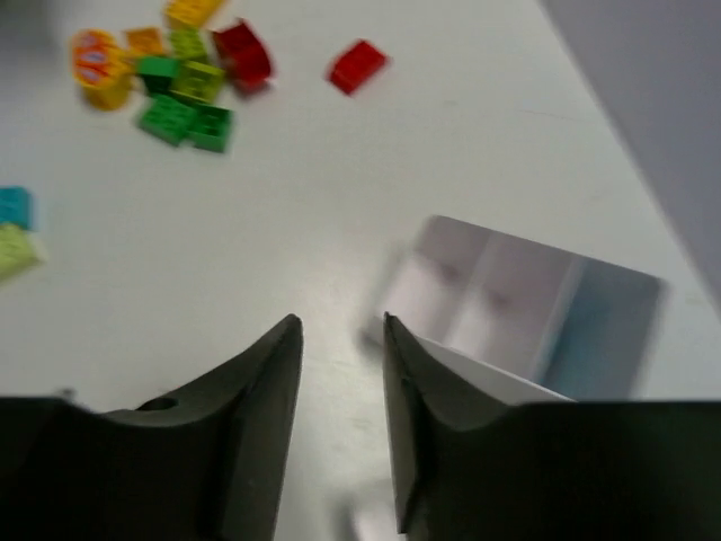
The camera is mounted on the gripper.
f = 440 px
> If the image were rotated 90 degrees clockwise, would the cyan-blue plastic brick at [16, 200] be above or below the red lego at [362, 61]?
above
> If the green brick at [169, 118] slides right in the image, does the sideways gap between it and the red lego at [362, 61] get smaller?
yes
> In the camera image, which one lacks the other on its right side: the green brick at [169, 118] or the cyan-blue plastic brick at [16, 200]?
the green brick
